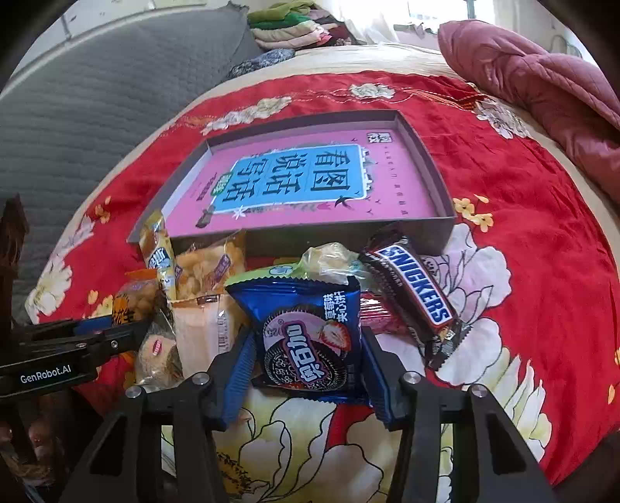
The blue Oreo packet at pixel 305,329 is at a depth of 10.0 cm.
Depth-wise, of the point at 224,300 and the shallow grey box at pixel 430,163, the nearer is the point at 224,300.
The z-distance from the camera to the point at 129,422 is 4.5 cm.
